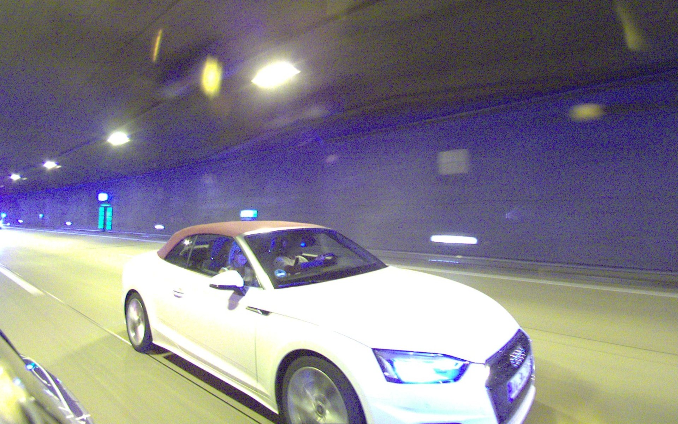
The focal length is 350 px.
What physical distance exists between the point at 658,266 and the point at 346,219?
857 cm

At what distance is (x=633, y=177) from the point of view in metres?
7.78

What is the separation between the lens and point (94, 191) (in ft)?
104

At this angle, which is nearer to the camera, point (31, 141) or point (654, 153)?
point (654, 153)

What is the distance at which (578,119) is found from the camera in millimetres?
8469

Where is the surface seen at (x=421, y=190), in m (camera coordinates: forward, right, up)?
(11.16, 2.79, 0.62)

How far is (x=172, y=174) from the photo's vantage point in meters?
22.4

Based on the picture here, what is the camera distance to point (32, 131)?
14.8 meters

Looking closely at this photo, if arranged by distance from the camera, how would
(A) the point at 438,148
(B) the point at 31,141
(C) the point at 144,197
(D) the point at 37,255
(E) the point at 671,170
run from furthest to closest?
(C) the point at 144,197 > (B) the point at 31,141 > (D) the point at 37,255 > (A) the point at 438,148 > (E) the point at 671,170

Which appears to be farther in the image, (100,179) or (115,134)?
(100,179)

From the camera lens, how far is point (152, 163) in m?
22.3

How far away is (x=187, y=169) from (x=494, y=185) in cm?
1772

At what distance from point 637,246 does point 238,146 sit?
15509 mm

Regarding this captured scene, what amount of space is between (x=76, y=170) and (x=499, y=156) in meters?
29.2

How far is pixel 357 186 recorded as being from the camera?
12813 millimetres

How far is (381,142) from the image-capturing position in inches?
479

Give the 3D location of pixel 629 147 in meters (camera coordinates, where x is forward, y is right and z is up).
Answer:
(7.83, 6.57, 1.36)

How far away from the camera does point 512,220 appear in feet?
30.7

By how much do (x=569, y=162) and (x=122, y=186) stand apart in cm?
2937

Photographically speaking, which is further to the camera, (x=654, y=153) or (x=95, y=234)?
(x=95, y=234)

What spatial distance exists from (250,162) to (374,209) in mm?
7651

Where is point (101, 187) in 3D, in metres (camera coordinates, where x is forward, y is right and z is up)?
(30.66, -20.18, 1.99)

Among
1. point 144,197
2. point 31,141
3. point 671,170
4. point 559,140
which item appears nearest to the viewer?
point 671,170
